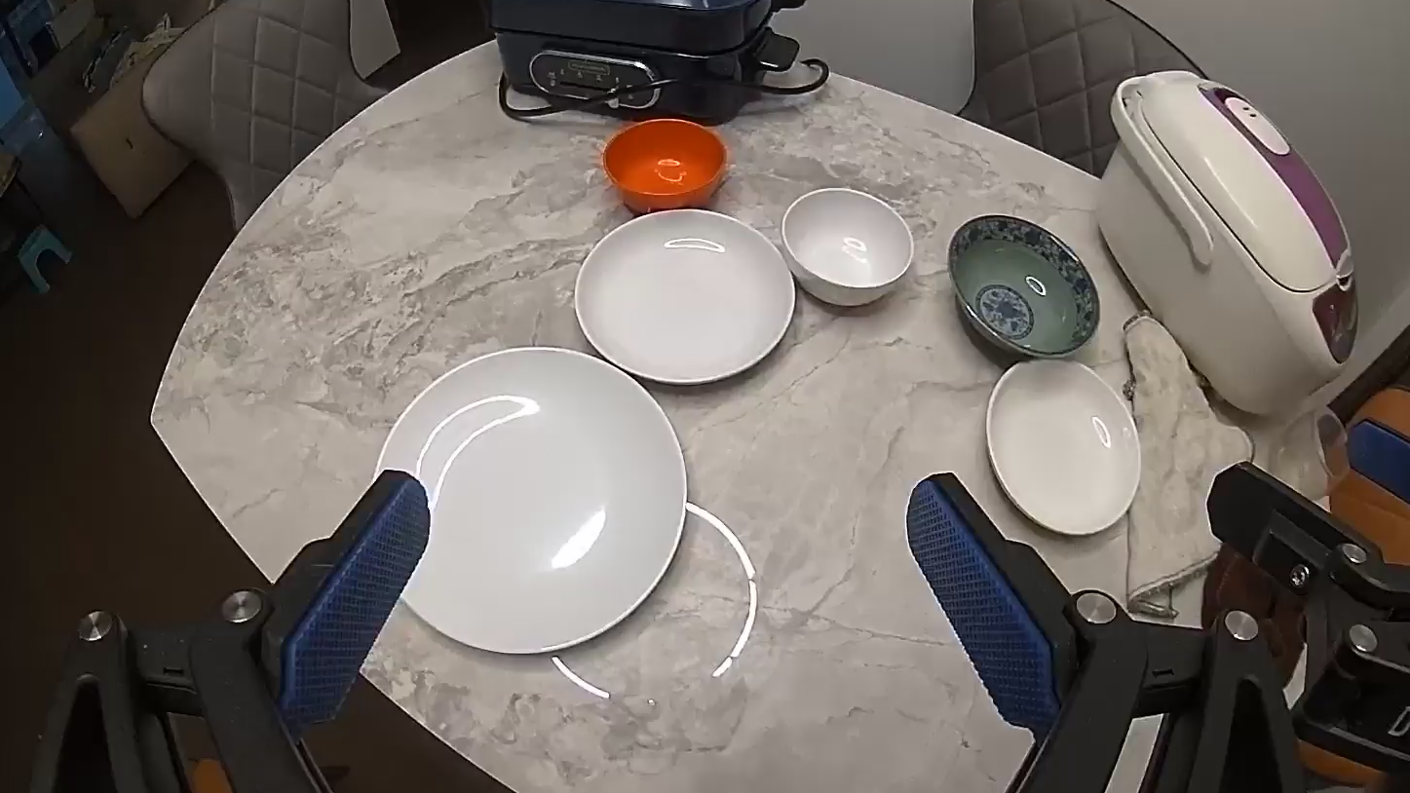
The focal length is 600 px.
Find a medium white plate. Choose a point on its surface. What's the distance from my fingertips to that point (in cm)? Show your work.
Where the fingertips would meet: at (666, 473), depth ≈ 13.1 cm
Medium white plate: at (685, 293), depth ≈ 49.1 cm
Ahead = object depth - fingertip depth = 49.1 - 13.1 = 36.0 cm
Right of the fingertips ≈ 1.5 cm
Down from the fingertips ≈ -5.3 cm
Total distance = sqrt(ahead^2 + right^2 + down^2) = sqrt(36.0^2 + 1.5^2 + (-5.3)^2) = 36.4 cm
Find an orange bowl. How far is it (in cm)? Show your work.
Position in the image: (666, 164)
Edges: (604, 170), (727, 158)
Size in pixels = sqrt((727 - 604)^2 + (170 - 158)^2) = 124 px
Real size ≈ 11.2 cm
Distance = focal length * real size / size in pixels = 600 * 11.2 / 124 = 54.2 cm
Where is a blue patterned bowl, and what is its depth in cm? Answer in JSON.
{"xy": [1024, 283], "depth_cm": 46.5}
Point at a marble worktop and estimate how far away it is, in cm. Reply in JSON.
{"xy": [345, 271], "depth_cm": 52.5}
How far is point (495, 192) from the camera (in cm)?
57.8
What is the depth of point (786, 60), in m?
0.60
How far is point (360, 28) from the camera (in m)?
2.03
